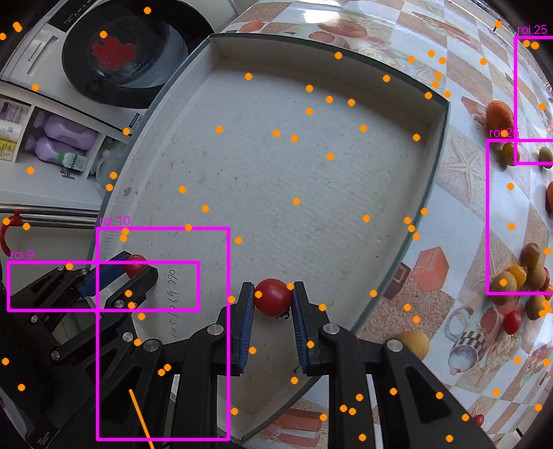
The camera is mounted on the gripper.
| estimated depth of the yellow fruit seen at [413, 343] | 9.8cm |
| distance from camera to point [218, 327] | 7.7cm |
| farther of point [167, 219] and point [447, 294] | point [167, 219] |
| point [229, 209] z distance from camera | 14.5cm |
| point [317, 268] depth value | 13.0cm |
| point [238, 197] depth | 14.4cm |
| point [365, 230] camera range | 12.4cm |
